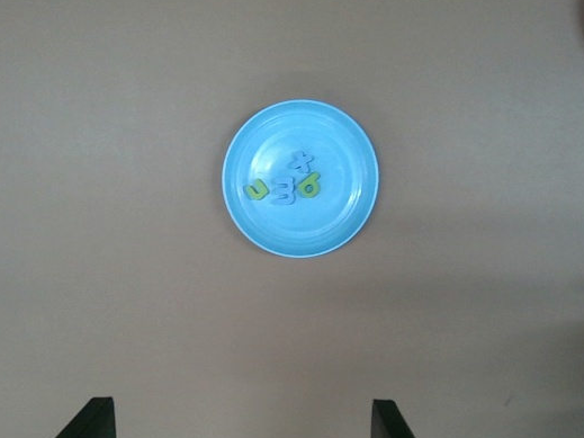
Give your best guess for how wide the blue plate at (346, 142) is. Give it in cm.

20.0 centimeters

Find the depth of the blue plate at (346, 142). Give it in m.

0.561 meters

